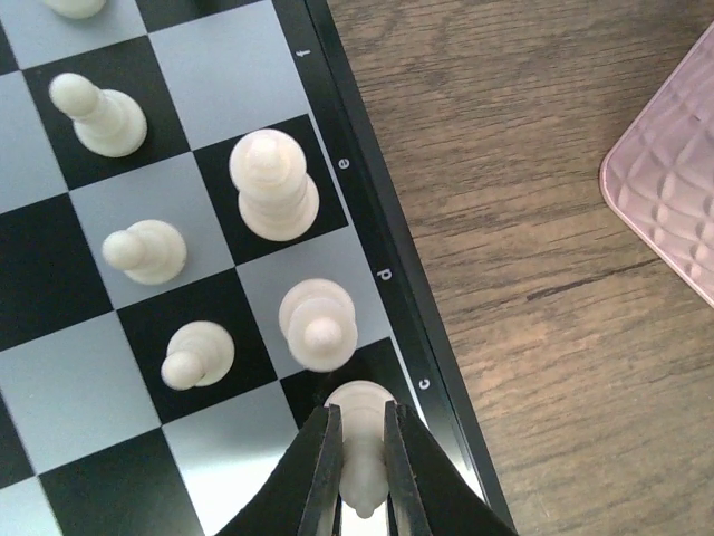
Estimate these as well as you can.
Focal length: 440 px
Query: From the camera, how far is the spot at pixel (244, 455) in cm? Format: JSON
Result: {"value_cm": 11.4}
Query: Tell me how far into the scene the spot at pixel (683, 307) sits, measured from the camera. (Unit: cm) Format: JSON
Result: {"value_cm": 14.9}
Query: Report the point-to-point distance between the spot at pixel (420, 323) and the spot at pixel (683, 307). (Unit: cm) Format: JSON
Result: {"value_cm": 9.9}
Query: Camera-to-spot at pixel (461, 419) range in cm? Format: JSON
Result: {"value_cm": 12.2}
Query: Tell me how far it is between the spot at pixel (280, 499) and the spot at pixel (461, 419). (Unit: cm) Format: JSON
Result: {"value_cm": 7.6}
Query: Tell me which of the spot at pixel (420, 323) and the spot at pixel (280, 499) is more distant from the lens. Format: JSON
Result: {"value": "spot at pixel (420, 323)"}
Query: Estimate the camera's range to the spot at pixel (547, 136). (Unit: cm) Format: JSON
Result: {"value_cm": 14.2}
